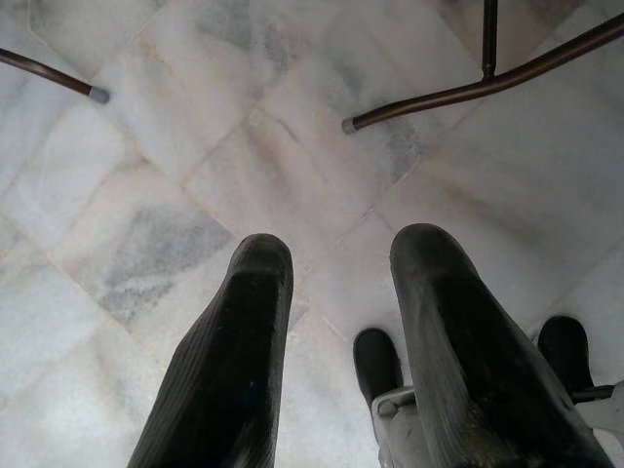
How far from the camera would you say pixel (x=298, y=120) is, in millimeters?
707 millimetres
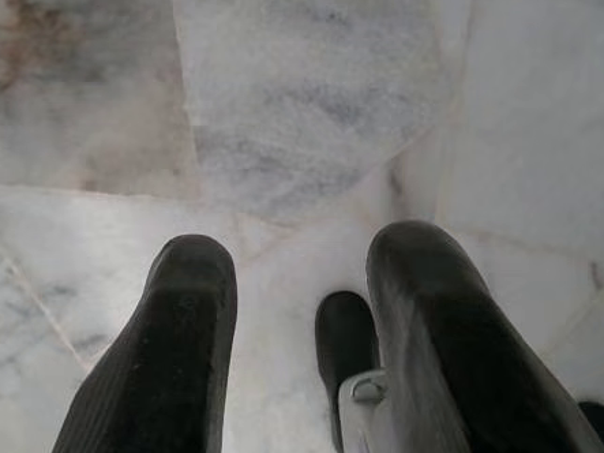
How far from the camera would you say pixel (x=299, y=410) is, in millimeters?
640 millimetres
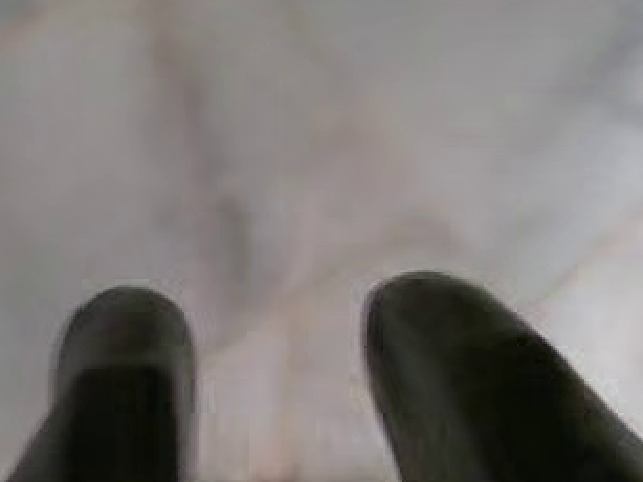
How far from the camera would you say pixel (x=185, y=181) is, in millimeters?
672 millimetres
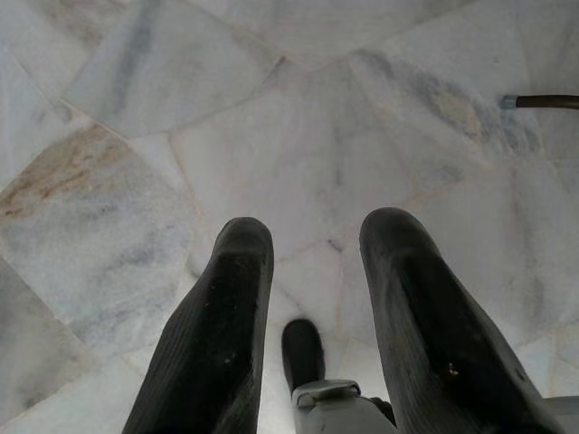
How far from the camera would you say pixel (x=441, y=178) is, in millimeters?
692 millimetres
